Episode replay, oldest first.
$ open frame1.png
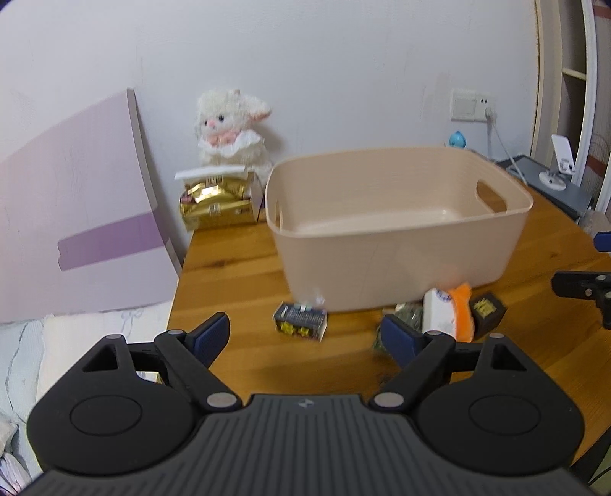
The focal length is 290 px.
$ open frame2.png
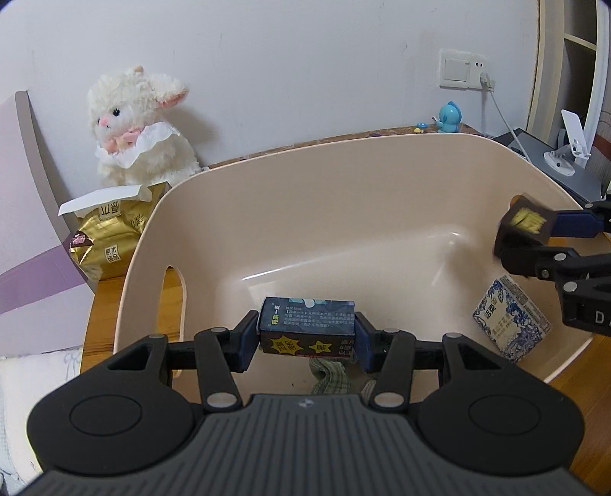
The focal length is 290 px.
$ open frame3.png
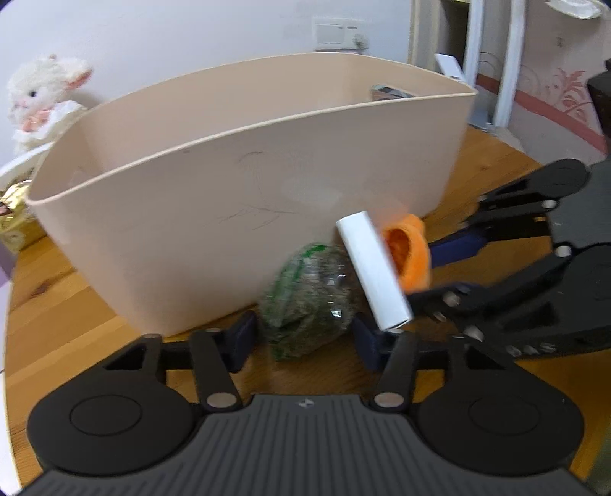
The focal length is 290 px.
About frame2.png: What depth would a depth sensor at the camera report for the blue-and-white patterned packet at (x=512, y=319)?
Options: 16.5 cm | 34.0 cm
16.5 cm
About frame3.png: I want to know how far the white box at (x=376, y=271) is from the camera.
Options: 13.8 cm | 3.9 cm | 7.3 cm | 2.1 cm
13.8 cm
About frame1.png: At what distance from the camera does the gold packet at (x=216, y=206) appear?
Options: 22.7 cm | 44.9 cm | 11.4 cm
44.9 cm
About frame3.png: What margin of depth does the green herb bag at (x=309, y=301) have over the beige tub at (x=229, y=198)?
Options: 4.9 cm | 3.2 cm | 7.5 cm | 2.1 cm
3.2 cm
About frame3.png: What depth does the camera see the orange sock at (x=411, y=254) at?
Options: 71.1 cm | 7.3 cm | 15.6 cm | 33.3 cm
15.6 cm
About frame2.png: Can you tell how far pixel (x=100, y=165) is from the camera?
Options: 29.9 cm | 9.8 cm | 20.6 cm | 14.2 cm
29.9 cm
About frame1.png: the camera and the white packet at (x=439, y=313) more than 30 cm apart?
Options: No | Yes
No
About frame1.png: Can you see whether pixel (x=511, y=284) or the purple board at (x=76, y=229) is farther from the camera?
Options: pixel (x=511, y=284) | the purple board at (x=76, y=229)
the purple board at (x=76, y=229)
